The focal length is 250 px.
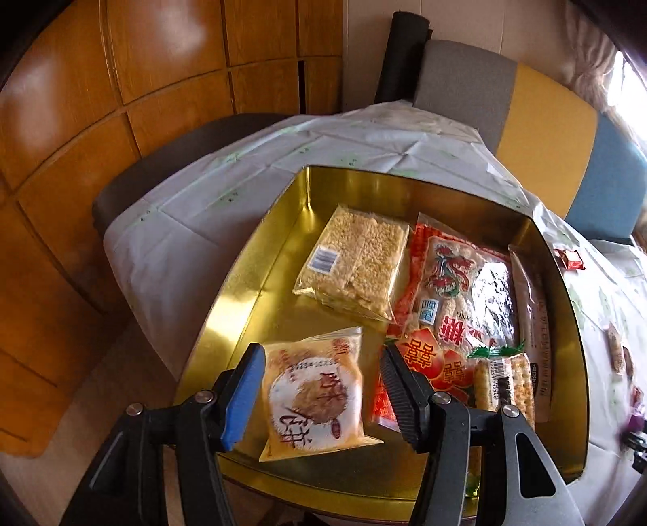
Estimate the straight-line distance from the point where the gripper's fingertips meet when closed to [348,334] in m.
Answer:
0.039

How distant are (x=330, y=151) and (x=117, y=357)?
37.61 inches

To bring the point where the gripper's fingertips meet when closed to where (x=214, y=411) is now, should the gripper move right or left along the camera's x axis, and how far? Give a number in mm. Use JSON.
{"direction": "left", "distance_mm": 35}

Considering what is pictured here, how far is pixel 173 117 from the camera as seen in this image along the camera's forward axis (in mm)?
521

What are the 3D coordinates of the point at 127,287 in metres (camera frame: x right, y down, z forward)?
(-0.230, 0.006, 0.229)

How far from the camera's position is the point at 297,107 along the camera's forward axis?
0.924 metres

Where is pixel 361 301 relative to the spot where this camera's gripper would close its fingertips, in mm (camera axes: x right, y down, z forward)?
(30, -21, 52)

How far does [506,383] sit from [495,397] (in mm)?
14

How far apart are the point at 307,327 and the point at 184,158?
473 millimetres

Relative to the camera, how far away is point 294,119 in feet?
1.684

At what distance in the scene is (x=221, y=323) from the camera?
152 millimetres

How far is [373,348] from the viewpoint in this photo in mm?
177

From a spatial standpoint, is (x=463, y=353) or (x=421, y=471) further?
(x=463, y=353)

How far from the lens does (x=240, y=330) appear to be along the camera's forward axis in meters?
0.181

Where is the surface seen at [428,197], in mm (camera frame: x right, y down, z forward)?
(114, -90, 237)

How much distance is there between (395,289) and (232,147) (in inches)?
16.56

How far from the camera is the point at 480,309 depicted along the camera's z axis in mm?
171

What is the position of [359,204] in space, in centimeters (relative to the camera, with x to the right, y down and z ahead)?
(4.2, -8.6, 26.4)

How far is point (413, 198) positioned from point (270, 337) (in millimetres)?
199

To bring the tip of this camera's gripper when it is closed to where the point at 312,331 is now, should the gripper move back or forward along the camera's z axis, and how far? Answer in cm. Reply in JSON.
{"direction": "forward", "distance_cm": 5.6}

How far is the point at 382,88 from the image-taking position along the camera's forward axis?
32.48 inches

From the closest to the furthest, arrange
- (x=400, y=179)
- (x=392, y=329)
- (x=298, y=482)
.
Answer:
(x=298, y=482) → (x=392, y=329) → (x=400, y=179)

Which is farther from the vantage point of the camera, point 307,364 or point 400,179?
point 400,179

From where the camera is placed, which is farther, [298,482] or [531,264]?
[531,264]

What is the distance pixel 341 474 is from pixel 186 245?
266 mm

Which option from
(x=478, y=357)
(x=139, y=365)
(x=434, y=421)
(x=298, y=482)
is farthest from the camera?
(x=139, y=365)

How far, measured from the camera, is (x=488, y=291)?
18.0 centimetres
